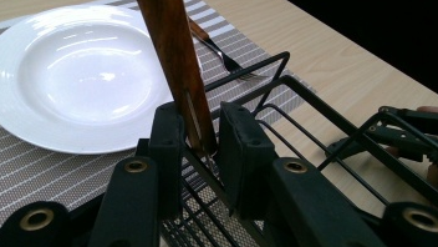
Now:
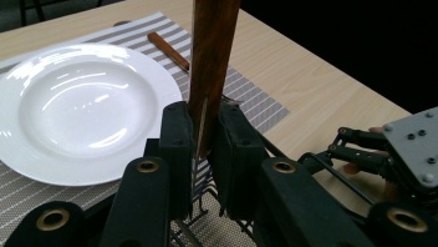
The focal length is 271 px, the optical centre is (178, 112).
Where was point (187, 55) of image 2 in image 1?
[205, 26]
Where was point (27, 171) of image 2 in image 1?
[29, 136]
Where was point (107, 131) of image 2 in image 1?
[117, 99]
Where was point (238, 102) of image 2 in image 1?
[260, 78]
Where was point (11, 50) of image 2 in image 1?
[15, 11]
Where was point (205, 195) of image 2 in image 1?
hidden
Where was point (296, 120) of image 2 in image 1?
[324, 100]
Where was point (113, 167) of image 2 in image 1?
[124, 137]
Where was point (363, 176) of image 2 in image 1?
[404, 162]
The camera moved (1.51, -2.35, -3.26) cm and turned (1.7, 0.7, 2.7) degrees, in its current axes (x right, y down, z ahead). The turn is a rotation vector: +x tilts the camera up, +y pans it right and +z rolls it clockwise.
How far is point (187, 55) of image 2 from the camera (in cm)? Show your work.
Match in image 1: (205, 26)
Lens distortion: small
Without the rotation = (205, 26) rotated by (-1.7, -0.7, -2.7) degrees = (198, 34)
Shift in y = 34 − 55 = -21 px
Pixels from centre = 34 − 112 = -78 px
Depth = (focal length × move down − pixels from centre × move ahead) / shift = (271 × (-2.35) − (-78) × (-3.26)) / (-21) = (-636.85 − 254.28) / (-21) = -891.13 / (-21) = 42.4 cm
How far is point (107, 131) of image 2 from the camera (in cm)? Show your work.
Match in image 1: (117, 99)
Lens distortion: small
Without the rotation = (117, 99) rotated by (-1.7, -0.7, -2.7) degrees = (113, 110)
Shift in y = 110 − 131 = -21 px
Pixels from centre = 110 − 112 = -2 px
Depth = (focal length × move down − pixels from centre × move ahead) / shift = (271 × (-2.35) − (-2) × (-3.26)) / (-21) = (-636.85 − 6.52) / (-21) = -643.37 / (-21) = 30.6 cm
